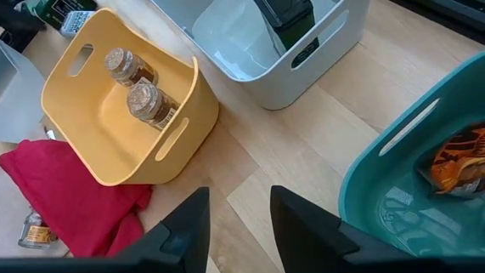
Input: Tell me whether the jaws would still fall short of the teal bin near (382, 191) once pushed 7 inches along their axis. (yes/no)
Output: No.
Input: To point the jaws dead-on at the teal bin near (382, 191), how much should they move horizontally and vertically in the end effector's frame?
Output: Right 4.9 inches and down 1.9 inches.
